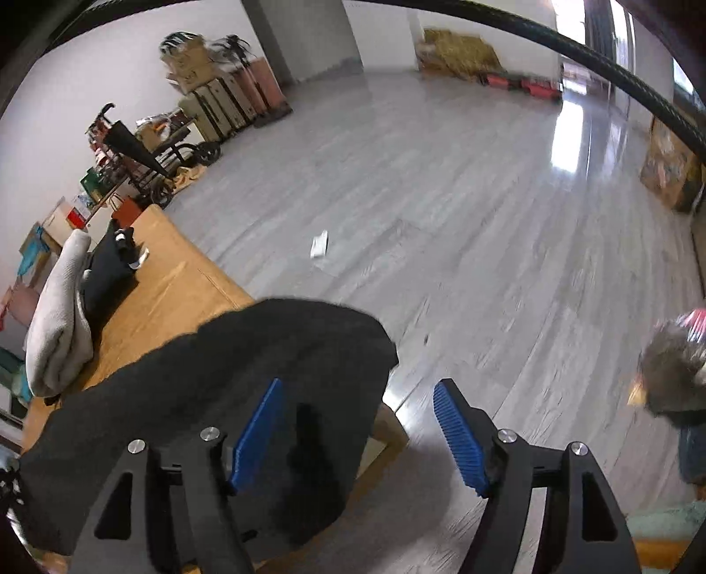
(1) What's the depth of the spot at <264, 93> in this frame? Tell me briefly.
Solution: The camera is 190.2 cm from the spot at <264, 93>.
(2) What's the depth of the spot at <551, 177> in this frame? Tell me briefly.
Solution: The camera is 85.0 cm from the spot at <551, 177>.
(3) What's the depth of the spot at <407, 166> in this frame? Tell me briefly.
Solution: The camera is 104.3 cm from the spot at <407, 166>.
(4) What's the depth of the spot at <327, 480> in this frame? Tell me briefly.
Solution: The camera is 11.4 cm from the spot at <327, 480>.
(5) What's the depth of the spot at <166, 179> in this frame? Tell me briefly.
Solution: The camera is 159.9 cm from the spot at <166, 179>.
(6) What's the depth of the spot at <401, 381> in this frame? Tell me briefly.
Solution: The camera is 61.5 cm from the spot at <401, 381>.
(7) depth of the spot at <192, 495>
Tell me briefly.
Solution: I'd say 4.3 cm.
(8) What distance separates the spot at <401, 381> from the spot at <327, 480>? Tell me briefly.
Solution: The distance is about 52.4 cm.
